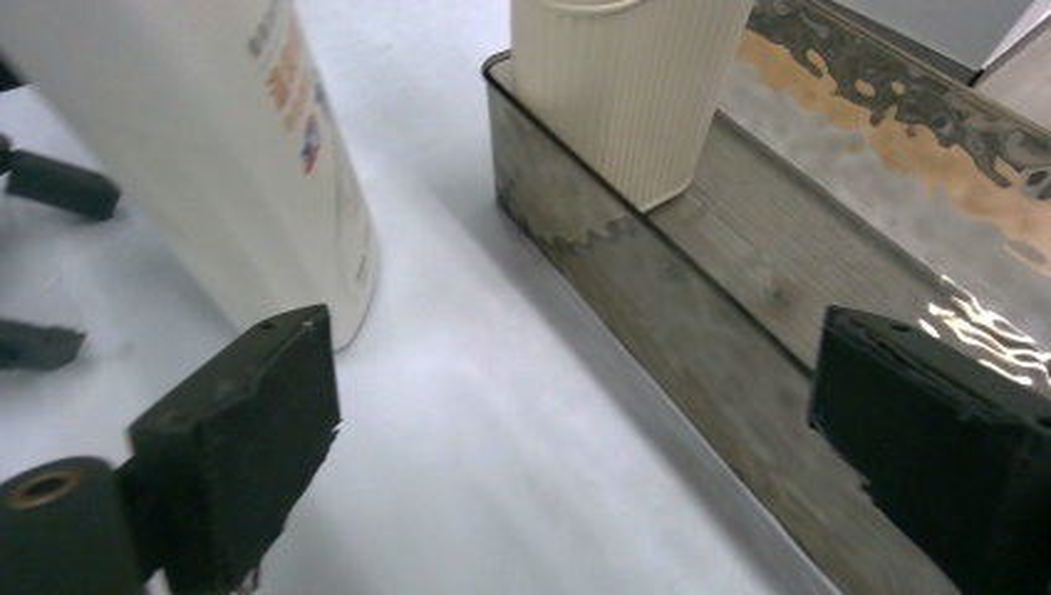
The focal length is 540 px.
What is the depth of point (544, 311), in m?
0.243
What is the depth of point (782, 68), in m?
0.271
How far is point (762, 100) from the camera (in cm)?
29.2
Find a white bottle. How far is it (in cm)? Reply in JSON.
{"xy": [177, 80], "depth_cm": 12.0}
